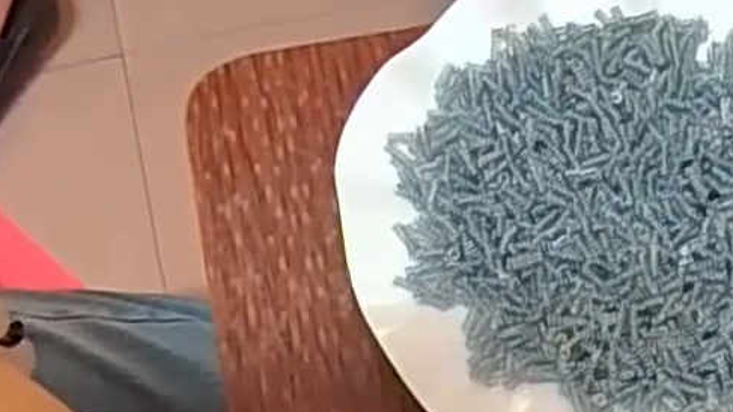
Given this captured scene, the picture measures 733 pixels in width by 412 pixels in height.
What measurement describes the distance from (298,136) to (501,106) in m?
0.074

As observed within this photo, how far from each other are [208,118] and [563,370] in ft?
0.510

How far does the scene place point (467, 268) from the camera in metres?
0.310

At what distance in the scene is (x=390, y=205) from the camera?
0.315 m

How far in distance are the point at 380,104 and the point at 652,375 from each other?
0.125m

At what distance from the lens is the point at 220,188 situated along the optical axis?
0.345 metres

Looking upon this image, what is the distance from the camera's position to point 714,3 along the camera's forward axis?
1.112ft

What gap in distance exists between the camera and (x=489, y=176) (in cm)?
32.1

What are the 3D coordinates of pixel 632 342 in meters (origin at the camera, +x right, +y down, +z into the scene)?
(0.083, 0.043, 0.295)

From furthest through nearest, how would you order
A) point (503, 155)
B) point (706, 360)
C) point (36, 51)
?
point (36, 51) → point (503, 155) → point (706, 360)

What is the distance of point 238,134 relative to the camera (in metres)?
0.354

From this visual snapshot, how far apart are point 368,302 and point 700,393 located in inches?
4.20

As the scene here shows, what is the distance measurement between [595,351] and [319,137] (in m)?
0.125

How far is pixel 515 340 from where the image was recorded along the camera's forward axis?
30.1 cm

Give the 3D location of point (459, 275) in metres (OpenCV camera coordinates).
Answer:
(0.030, 0.022, 0.309)

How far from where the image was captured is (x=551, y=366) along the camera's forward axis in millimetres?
296

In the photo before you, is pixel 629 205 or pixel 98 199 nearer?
pixel 629 205

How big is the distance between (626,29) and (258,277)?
0.507ft

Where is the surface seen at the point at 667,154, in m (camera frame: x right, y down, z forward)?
(0.101, -0.018, 0.320)

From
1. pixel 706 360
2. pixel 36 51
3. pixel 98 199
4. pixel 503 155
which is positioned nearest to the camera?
pixel 706 360

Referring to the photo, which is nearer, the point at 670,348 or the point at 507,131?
the point at 670,348

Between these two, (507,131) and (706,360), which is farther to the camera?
(507,131)

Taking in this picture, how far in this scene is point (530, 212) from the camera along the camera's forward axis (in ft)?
1.035
